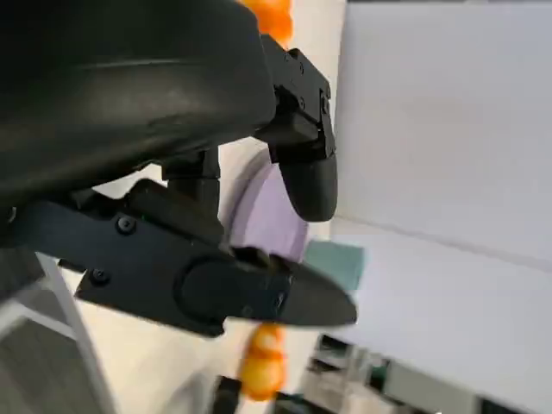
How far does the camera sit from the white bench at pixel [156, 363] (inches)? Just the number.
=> 10.9
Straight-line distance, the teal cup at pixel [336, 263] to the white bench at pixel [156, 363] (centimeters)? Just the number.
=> 38.2
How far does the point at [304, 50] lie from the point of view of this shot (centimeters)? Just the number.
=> 45.1
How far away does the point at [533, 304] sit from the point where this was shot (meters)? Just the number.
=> 0.628
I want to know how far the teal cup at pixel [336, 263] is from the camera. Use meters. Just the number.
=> 0.600
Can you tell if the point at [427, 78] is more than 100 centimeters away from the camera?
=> nope
